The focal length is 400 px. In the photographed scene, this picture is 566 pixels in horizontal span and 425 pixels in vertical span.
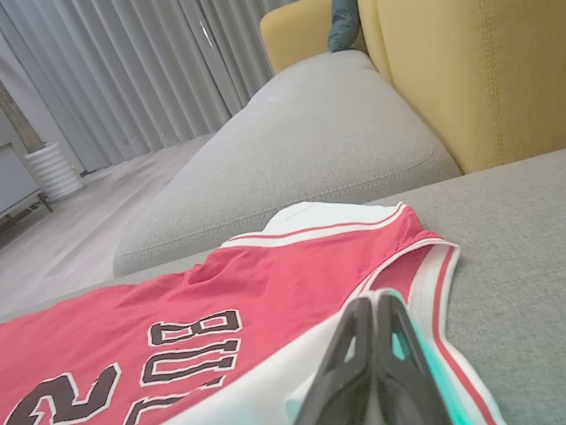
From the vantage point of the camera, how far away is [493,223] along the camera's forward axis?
0.841 feet

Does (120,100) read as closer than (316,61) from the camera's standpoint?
No

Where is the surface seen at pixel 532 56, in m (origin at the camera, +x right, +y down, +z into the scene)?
(0.270, -0.174, 0.423)

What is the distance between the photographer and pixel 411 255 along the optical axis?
0.786 feet

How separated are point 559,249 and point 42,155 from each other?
370.9cm

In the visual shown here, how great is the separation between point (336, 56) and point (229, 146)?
1.525m

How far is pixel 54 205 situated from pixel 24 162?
1.229ft

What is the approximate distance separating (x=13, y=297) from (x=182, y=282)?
1.828 m

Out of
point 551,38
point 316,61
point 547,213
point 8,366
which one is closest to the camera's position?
point 547,213

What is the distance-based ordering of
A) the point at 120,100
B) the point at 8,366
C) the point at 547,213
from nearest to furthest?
the point at 547,213, the point at 8,366, the point at 120,100

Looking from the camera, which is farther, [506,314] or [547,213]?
[547,213]

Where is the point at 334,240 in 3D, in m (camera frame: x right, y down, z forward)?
(0.037, 0.020, 0.292)

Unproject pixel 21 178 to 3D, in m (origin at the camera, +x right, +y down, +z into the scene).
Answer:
(-1.700, -0.198, 3.104)

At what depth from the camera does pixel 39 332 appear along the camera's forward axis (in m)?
0.362

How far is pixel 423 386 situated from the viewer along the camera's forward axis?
0.225 feet

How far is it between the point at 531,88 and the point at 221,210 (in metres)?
0.445

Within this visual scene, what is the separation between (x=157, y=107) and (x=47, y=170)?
1.072m

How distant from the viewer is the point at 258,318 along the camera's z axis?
250mm

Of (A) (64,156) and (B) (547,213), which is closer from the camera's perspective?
(B) (547,213)

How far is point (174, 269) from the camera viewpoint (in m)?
0.433

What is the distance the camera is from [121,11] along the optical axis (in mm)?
3765

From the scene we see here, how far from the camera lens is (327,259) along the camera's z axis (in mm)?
273

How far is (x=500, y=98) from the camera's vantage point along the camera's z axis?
1.505 ft
